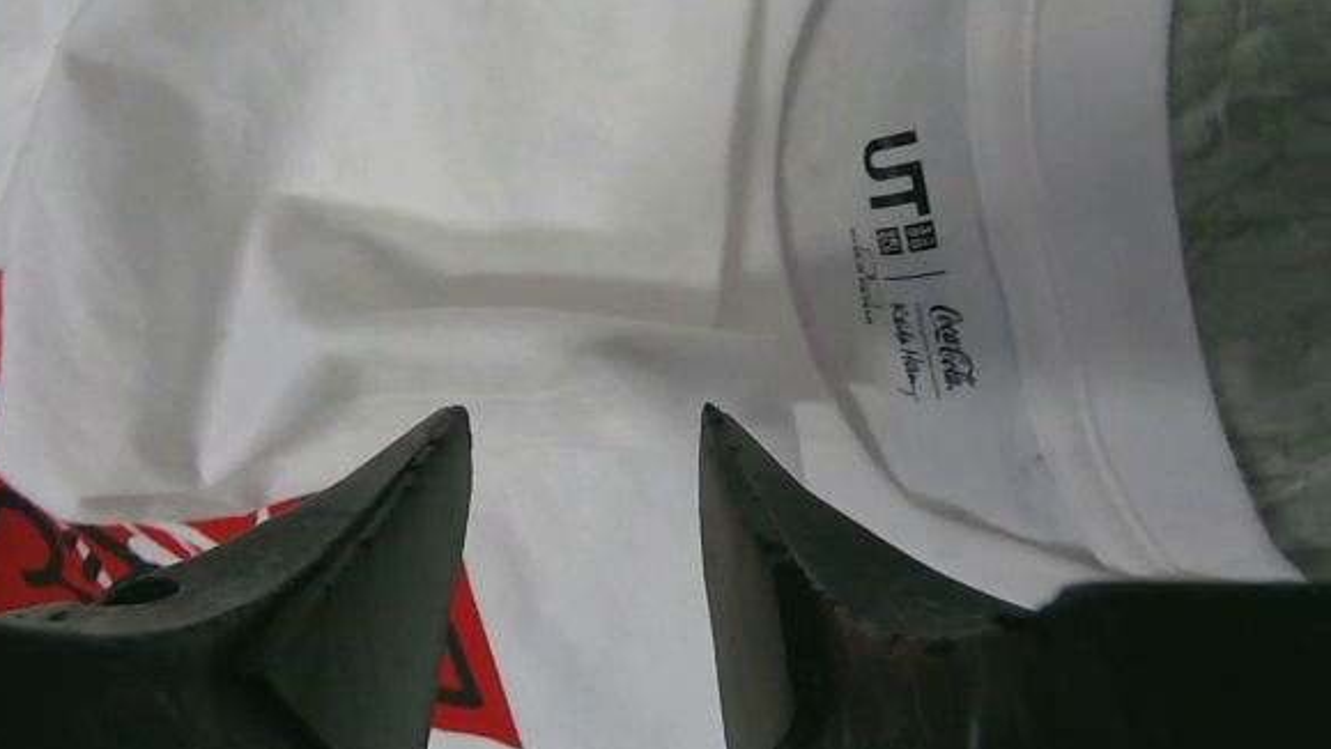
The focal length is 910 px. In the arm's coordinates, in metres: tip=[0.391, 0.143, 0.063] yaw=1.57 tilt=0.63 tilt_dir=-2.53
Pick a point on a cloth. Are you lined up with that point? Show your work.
Cloth: pixel (348, 104)
Going straight down, the gripper lands at: (679, 332)
Gap right in the picture ≈ -0.077 m
Gap up in the picture ≈ 0.043 m
Picture right, in the arm's axes = (cos(yaw), sin(yaw)) = (cos(1.57), sin(1.57)) = (0.001, 1.000)
Picture up, in the arm's axes = (-sin(yaw), cos(yaw)) = (-1.000, 0.001)
Move = gap right · picture right + gap up · picture up = -0.077 · (0.001, 1.000) + 0.043 · (-1.000, 0.001) = (-0.043, -0.077) m
Target = tip + move = (0.391, 0.143) + (-0.043, -0.077) = (0.348, 0.066) m
Distance to move = √((-0.043)² + (-0.077)²) = 0.088 m
Lined up (within 0.02 m)? 0.088 ≥ 0.02, so no
